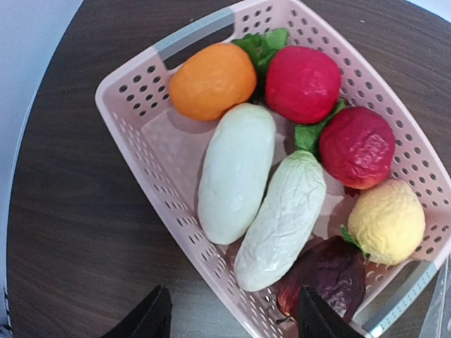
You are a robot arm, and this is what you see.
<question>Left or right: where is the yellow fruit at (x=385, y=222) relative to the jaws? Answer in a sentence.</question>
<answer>Aligning the TCP with the yellow fruit at (x=385, y=222) requires a shift to the right.</answer>
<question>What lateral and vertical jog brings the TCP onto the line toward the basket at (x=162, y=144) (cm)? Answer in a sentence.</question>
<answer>You point straight at the basket after moving 7.5 centimetres to the left and 1.8 centimetres up.</answer>
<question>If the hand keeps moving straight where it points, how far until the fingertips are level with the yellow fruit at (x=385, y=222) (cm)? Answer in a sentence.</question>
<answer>The yellow fruit at (x=385, y=222) lies ahead of the gripper tips, along the gripper axis, by 6.6 centimetres.</answer>
